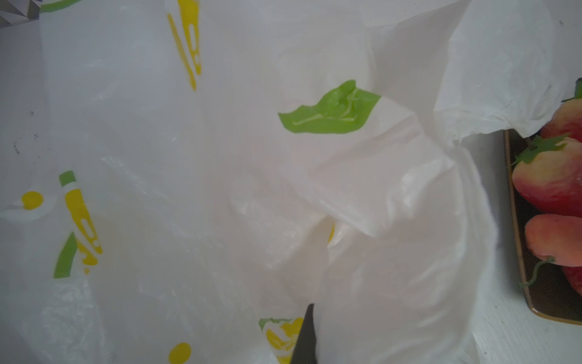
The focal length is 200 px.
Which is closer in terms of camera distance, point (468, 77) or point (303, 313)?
point (468, 77)

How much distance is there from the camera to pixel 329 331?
0.073 metres

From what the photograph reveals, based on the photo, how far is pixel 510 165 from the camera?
213 mm

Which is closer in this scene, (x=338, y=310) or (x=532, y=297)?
(x=338, y=310)

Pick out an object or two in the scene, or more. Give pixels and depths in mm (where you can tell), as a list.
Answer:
- white lemon-print plastic bag [220,158]
- dark tray [516,220]: 198 mm

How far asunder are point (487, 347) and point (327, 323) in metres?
0.205

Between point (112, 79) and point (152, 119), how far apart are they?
0.037m

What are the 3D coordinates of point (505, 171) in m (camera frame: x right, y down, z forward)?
(0.222, -0.023, 0.226)

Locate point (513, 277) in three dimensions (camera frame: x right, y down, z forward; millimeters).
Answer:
(203, 76, 197)

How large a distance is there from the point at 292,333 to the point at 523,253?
223 millimetres

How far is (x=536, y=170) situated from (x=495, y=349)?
155mm

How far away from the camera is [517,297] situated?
0.193 meters

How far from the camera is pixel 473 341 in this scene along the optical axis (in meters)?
0.181

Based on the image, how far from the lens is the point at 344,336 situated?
82mm

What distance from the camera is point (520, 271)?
0.623 feet

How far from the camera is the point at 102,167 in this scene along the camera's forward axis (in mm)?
145

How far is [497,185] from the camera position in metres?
0.222
